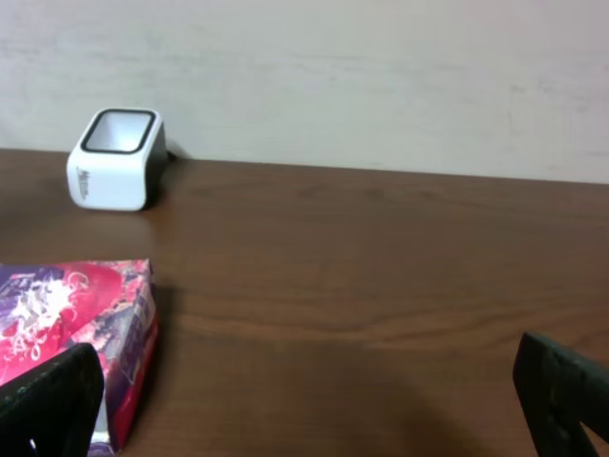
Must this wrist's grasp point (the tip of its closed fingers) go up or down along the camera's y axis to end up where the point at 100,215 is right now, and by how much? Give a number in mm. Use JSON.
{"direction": "up", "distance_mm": 49}

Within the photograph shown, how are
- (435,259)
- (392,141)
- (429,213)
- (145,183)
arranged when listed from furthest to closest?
(392,141) > (429,213) > (145,183) > (435,259)

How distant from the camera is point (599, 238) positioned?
473 millimetres

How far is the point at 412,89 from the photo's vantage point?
1.800 feet

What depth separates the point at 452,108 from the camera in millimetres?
560

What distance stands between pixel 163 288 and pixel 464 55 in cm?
45.9

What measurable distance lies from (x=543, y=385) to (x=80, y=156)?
1.556ft

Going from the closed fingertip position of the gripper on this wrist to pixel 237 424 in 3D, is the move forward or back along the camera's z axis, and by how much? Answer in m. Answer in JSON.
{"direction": "forward", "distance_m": 0.162}

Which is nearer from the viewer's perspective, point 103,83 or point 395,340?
point 395,340

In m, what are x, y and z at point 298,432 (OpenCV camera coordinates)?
(-0.004, 0.126, 0.255)

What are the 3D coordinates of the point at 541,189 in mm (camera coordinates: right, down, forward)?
(332, -54, 578)

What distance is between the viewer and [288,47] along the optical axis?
0.53 meters

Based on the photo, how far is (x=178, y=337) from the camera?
0.32 metres

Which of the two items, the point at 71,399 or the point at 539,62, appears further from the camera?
the point at 539,62

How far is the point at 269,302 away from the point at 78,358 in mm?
270

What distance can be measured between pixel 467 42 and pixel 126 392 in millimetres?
533

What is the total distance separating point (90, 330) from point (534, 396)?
23.2 centimetres

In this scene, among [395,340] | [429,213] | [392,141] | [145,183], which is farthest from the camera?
[392,141]

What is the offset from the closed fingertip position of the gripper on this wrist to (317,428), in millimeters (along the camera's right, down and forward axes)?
(10, 90, 162)

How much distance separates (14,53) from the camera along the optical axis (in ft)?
1.76

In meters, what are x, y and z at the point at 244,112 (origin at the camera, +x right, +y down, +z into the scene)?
(-0.084, -0.161, 0.570)

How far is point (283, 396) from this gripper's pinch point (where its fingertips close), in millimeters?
197

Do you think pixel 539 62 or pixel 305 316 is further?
pixel 539 62

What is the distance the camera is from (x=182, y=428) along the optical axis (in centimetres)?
25.2

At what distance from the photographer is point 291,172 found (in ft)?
1.92

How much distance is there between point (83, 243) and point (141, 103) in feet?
0.80

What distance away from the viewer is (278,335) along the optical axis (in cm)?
32.2
